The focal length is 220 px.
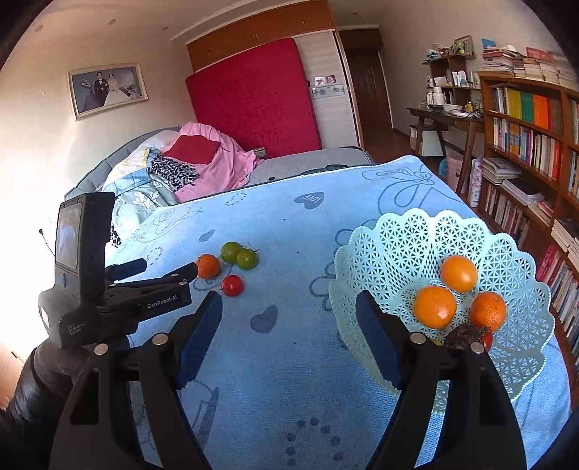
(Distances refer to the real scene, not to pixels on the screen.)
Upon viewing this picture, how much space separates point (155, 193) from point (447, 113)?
7.177 ft

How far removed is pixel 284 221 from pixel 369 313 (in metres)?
0.309

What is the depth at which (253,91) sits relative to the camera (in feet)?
8.695

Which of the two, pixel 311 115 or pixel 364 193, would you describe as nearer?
pixel 364 193

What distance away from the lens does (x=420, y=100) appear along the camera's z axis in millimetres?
2514

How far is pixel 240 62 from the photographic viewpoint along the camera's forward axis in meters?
2.442

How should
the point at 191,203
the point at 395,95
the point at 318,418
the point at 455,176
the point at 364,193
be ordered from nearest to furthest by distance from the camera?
the point at 318,418, the point at 364,193, the point at 191,203, the point at 455,176, the point at 395,95

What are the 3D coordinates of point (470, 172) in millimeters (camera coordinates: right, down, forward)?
(1565, -544, 1347)

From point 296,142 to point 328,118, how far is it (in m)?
0.659

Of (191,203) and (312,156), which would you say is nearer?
(191,203)

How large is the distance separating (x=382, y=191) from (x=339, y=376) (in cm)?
32.9

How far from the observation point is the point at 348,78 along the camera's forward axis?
264.2 centimetres

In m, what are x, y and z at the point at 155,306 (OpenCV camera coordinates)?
(-0.104, 0.055, 0.149)

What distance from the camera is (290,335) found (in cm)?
21.0

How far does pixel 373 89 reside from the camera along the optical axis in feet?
13.745

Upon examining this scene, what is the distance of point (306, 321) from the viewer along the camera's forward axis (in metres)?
0.219

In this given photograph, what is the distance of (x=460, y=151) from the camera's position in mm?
1683

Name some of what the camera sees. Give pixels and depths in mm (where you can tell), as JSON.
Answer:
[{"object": "dark fruit", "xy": [464, 335], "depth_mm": 112}, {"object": "dark sleeve", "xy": [25, 391]}, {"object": "pale lattice fruit basket", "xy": [409, 235], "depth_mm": 226}]
